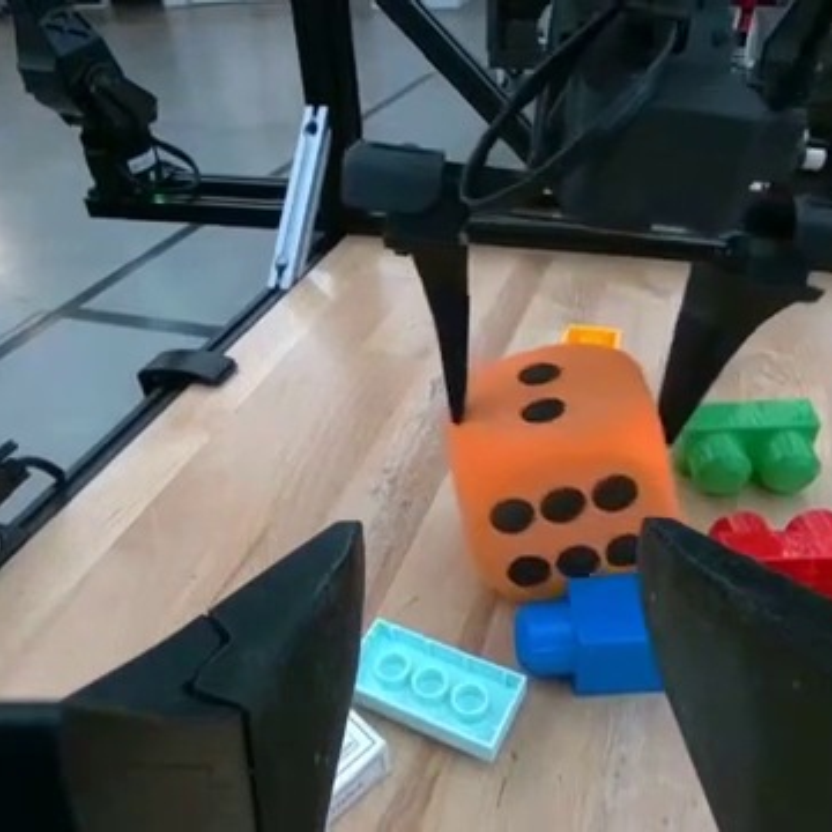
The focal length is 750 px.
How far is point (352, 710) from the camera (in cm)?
25.9
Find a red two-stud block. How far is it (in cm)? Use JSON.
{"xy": [830, 555], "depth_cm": 28.3}
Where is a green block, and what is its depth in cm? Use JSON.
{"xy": [743, 440], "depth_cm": 35.3}
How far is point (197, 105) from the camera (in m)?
3.882
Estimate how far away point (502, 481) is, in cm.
27.8
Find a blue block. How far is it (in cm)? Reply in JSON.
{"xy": [431, 685], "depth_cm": 27.4}
